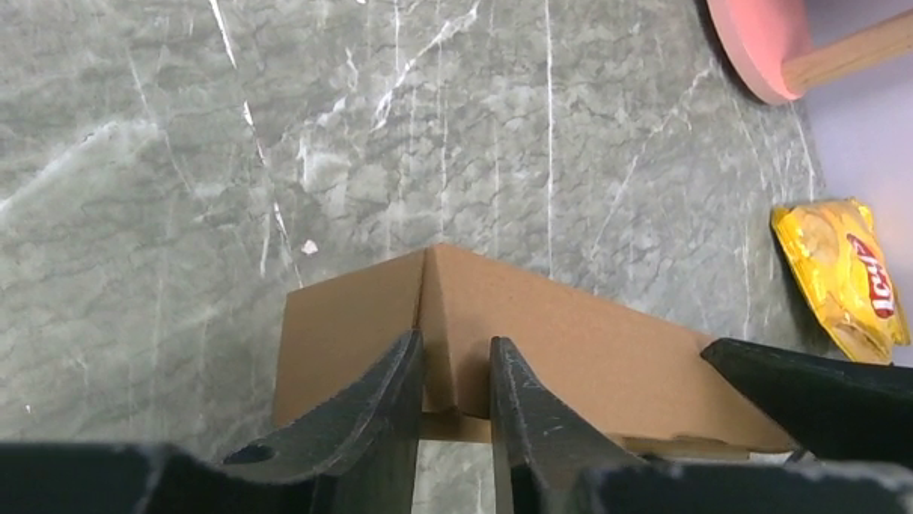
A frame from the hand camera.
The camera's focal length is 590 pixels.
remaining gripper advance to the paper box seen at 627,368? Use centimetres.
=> 1.9 centimetres or so.
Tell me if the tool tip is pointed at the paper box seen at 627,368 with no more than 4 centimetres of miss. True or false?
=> False.
